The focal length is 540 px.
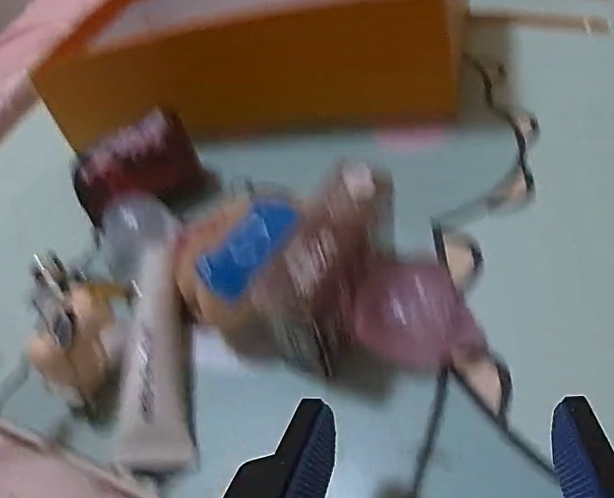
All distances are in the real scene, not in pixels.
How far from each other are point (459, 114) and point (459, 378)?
0.135 m

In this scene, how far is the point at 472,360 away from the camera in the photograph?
15.7 cm

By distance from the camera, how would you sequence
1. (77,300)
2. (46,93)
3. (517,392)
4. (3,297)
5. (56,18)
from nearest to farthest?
(517,392) → (77,300) → (3,297) → (46,93) → (56,18)

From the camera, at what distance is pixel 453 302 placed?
6.13 inches

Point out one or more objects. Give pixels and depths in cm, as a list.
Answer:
- box (267, 63): 23.5 cm

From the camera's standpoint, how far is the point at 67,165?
323 millimetres

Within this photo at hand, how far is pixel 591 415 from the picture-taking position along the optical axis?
0.094m

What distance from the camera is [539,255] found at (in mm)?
175

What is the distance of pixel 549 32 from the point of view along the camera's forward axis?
27.3 cm

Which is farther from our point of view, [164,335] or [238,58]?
[238,58]

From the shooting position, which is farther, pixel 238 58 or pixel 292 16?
pixel 238 58

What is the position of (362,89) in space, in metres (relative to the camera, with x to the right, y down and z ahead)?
(0.023, -0.072, 0.235)

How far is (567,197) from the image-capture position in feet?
0.620

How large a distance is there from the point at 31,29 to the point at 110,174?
1097 millimetres

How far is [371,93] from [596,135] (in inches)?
4.05

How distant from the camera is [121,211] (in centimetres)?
22.9

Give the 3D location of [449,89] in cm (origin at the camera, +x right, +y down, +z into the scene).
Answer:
(6.0, -7.1, 22.2)

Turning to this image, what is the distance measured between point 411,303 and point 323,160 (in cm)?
10.9
